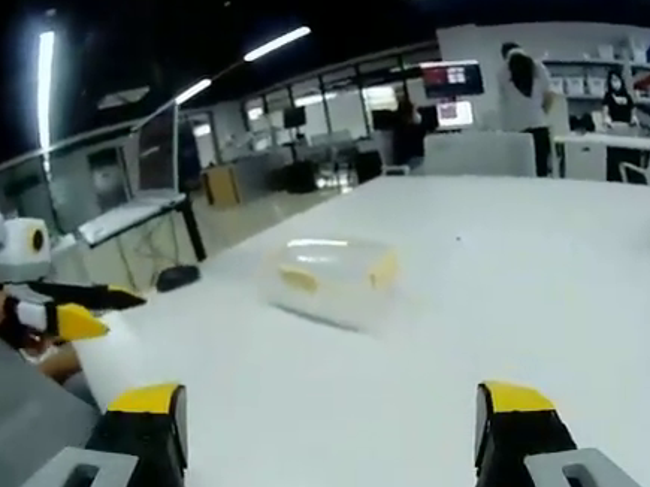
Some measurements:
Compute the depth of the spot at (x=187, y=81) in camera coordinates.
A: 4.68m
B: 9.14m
A
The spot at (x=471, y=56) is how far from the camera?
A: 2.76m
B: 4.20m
B
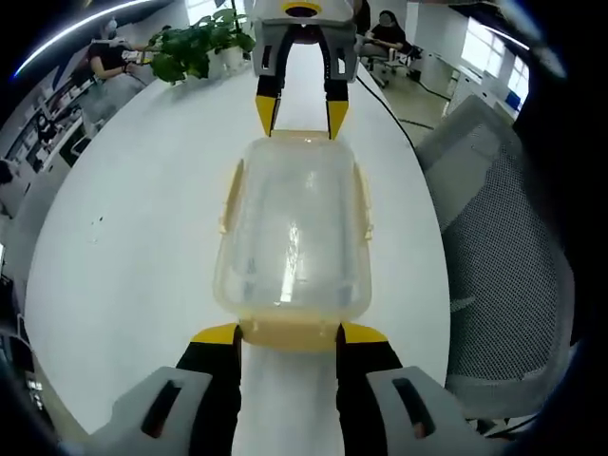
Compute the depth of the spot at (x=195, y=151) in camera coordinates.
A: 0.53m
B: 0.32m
B
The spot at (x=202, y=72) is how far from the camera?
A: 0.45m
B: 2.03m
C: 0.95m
A
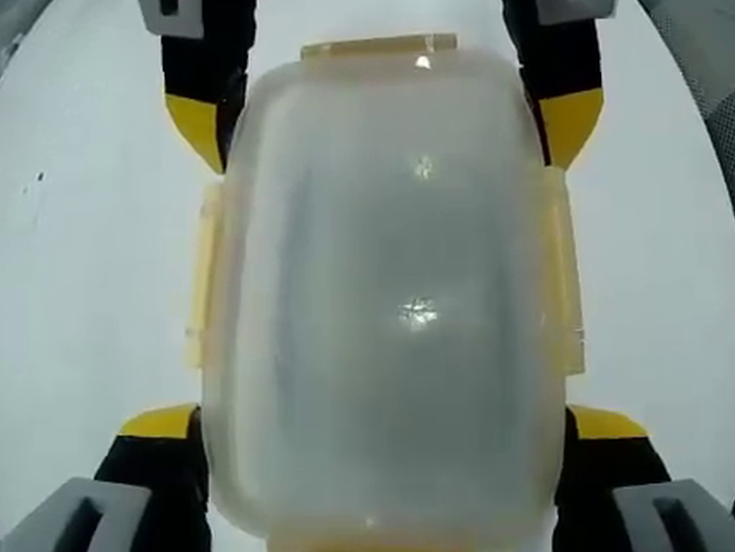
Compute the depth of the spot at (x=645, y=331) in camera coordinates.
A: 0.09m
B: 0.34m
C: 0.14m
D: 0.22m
C
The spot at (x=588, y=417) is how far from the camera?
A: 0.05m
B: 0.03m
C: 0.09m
C
